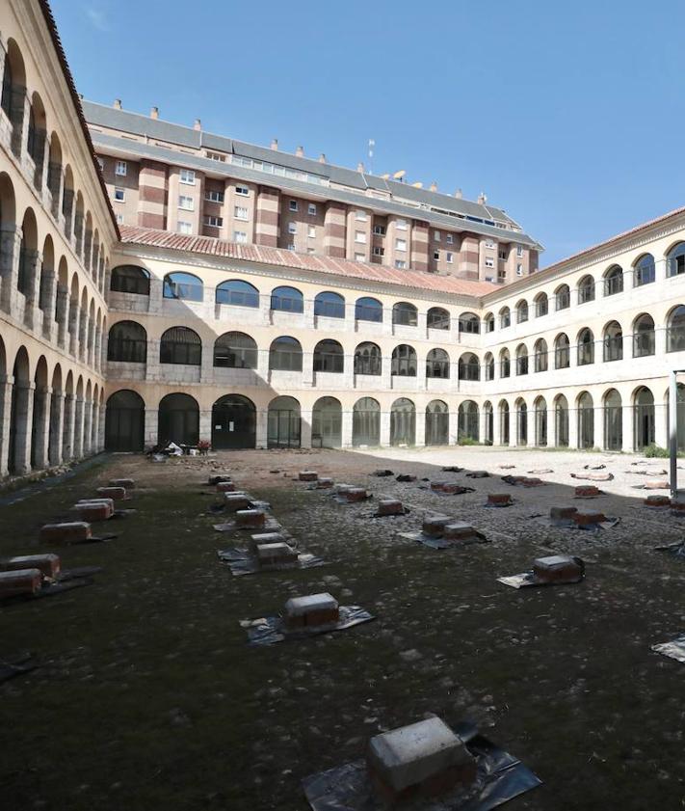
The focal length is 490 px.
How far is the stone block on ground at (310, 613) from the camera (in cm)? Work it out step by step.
Edge pixels: (282, 616), (339, 607)
True size ≈ 40.1 cm
Size in the image = √((339 − 282)² + (616 − 607)²) = 58 px
Distance = focal length × true size ÷ size in the image = 490 × 40.1 ÷ 58 = 338.8 cm
